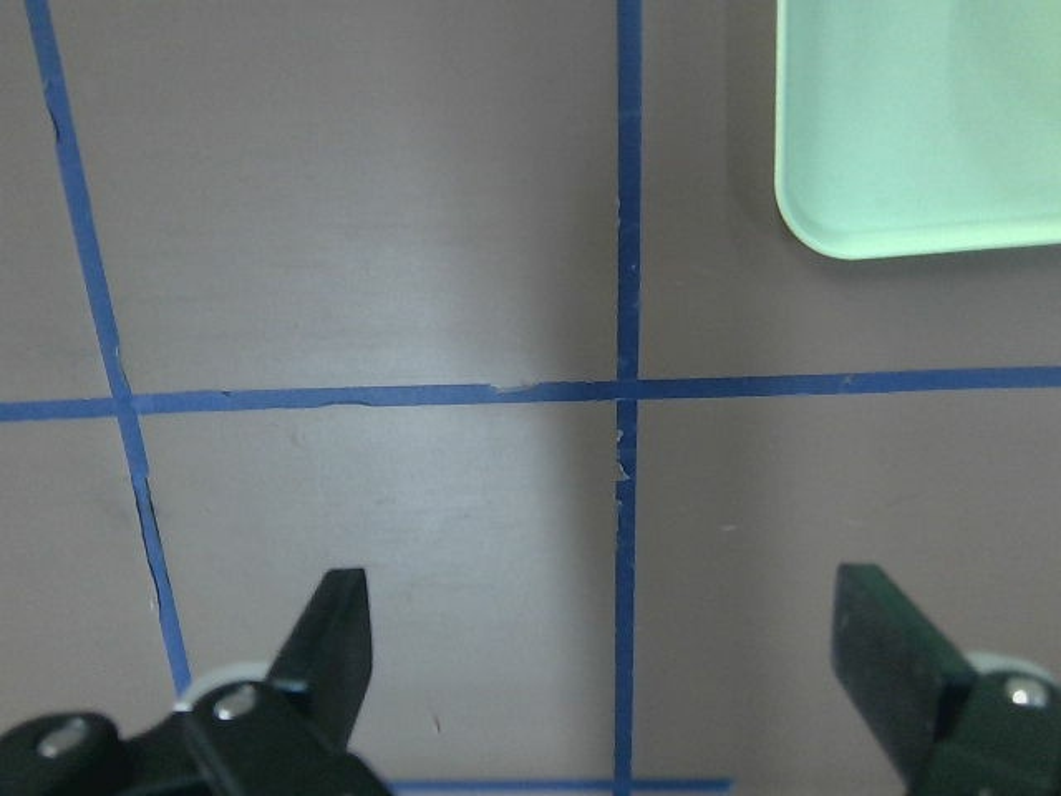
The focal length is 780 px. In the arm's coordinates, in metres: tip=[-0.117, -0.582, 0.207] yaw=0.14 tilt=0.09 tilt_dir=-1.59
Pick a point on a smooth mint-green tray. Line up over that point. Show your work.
Smooth mint-green tray: at (919, 106)
Where the gripper would land: (585, 348)
Offset right in the picture ≈ 0.137 m
Offset up in the picture ≈ 0.100 m
Picture right, in the arm's axes = (cos(yaw), sin(yaw)) = (cos(0.14), sin(0.14)) = (0.990, 0.140)
Picture up, in the arm's axes = (-sin(yaw), cos(yaw)) = (-0.140, 0.990)
Move = offset right · picture right + offset up · picture up = 0.137 · (0.990, 0.140) + 0.100 · (-0.140, 0.990) = (0.122, 0.118) m
Goal = tip + move = (-0.117, -0.582) + (0.122, 0.118) = (0.005, -0.464) m
Length of the move = √(0.122² + 0.118²) = 0.170 m
Lined up already (within 0.02 m)? 0.170 ≥ 0.02, so no
